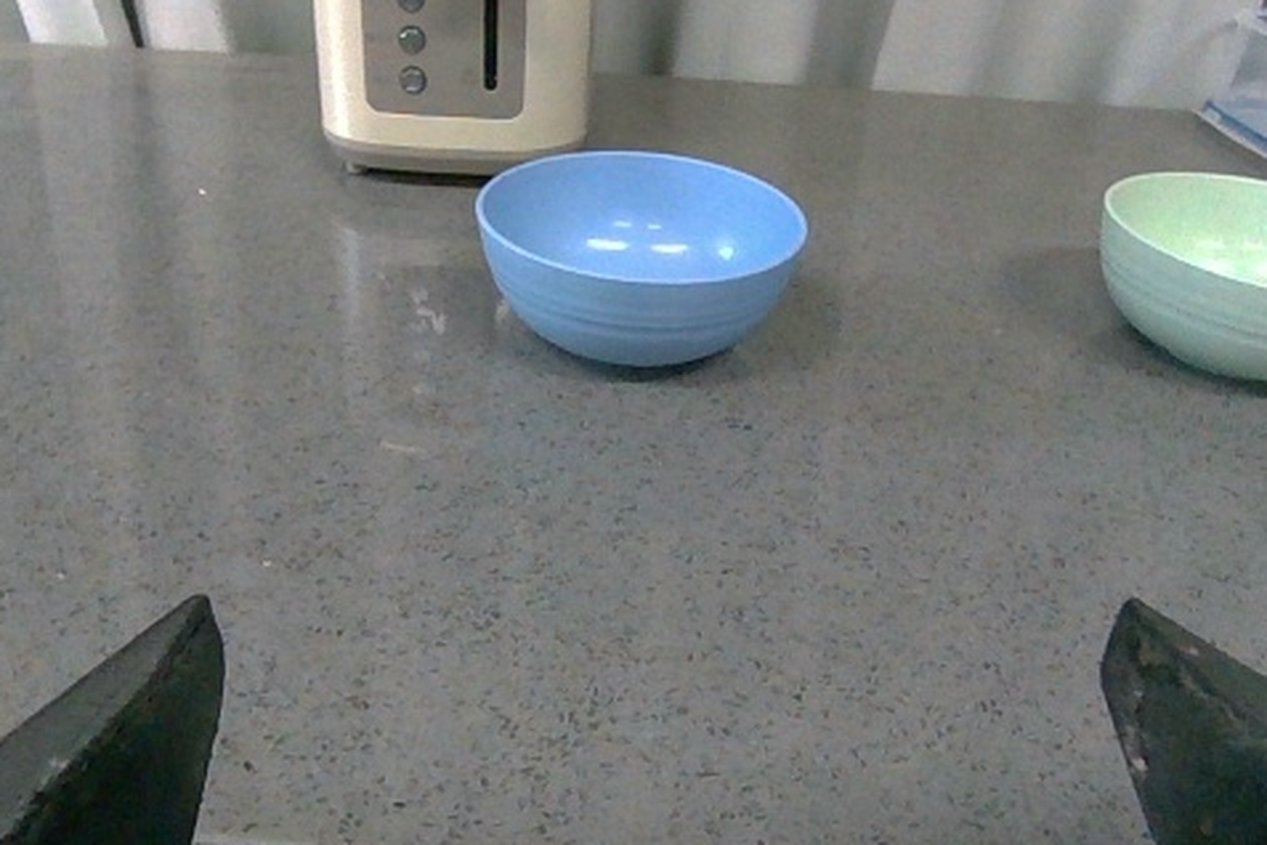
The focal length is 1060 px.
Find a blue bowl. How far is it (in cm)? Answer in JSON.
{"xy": [641, 259], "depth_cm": 49.3}
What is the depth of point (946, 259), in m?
0.537
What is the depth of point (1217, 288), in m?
0.402
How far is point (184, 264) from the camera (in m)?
0.506
